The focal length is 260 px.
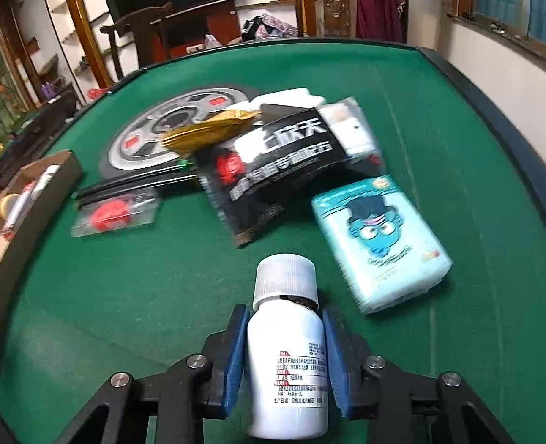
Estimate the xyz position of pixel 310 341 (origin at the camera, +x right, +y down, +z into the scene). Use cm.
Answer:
(1.3, 4.3, 8.7)

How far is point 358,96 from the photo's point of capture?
27.1 cm

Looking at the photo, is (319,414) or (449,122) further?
(449,122)

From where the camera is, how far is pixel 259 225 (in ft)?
0.505

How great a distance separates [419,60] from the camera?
0.379 metres

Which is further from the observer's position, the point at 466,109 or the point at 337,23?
the point at 337,23

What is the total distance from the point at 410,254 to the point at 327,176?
6.4 cm

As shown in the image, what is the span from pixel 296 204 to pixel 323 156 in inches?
1.56

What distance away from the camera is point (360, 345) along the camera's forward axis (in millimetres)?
86

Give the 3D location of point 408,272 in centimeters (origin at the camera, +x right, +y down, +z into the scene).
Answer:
(6.2, 2.2, 10.6)

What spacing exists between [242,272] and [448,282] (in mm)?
118

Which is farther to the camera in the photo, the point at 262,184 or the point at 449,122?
the point at 449,122

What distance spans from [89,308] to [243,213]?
127 mm

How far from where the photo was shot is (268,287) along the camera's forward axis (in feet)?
0.344

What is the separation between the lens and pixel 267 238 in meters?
0.155

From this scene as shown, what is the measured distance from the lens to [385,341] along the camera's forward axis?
0.347 feet

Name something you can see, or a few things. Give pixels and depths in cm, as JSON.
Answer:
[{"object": "round grey disc", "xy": [147, 139], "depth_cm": 27.0}, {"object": "black pouch", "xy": [274, 160], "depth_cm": 14.3}, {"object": "white pill bottle", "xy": [287, 359], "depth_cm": 8.1}, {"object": "blue tissue pack", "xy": [380, 240], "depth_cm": 11.8}, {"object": "green table", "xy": [118, 291], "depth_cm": 14.6}, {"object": "yellow packet", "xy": [211, 128], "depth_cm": 15.5}]

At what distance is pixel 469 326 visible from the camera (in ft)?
0.326
